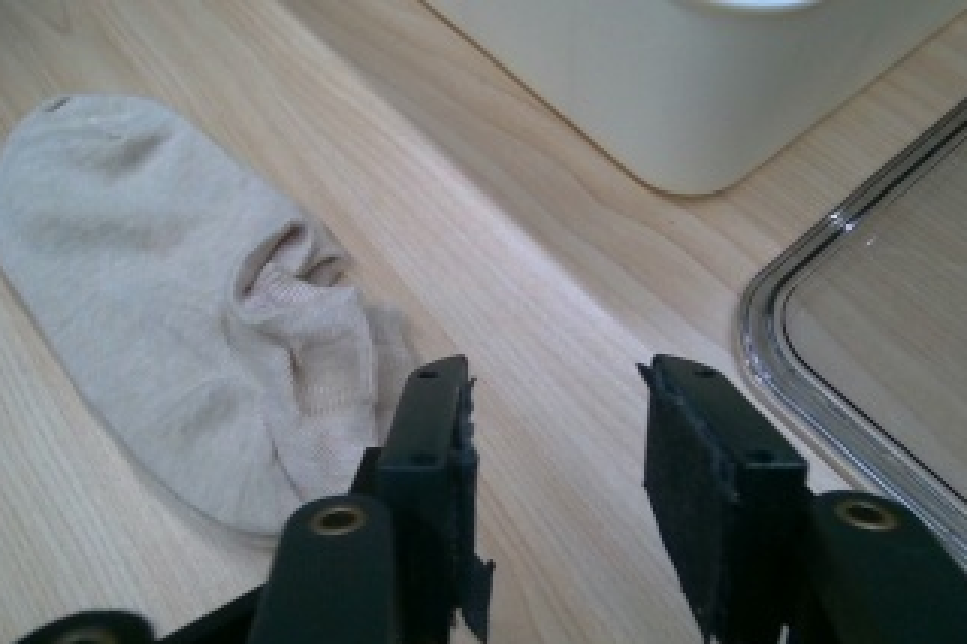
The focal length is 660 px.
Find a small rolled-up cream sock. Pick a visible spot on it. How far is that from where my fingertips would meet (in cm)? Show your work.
Where the fingertips would meet: pixel (555, 413), depth: about 11.2 cm
Small rolled-up cream sock: pixel (234, 364), depth: about 19.5 cm
Ahead = object depth - fingertip depth = 19.5 - 11.2 = 8.3 cm
Right of the fingertips: about -8.9 cm
Down from the fingertips: about -0.8 cm
Distance = sqrt(ahead^2 + right^2 + down^2) = sqrt(8.3^2 + (-8.9)^2 + (-0.8)^2) = 12.2 cm
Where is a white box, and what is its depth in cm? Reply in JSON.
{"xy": [690, 83], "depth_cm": 17.0}
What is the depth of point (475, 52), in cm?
25.0
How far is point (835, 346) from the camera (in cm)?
19.3
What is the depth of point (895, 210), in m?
0.213
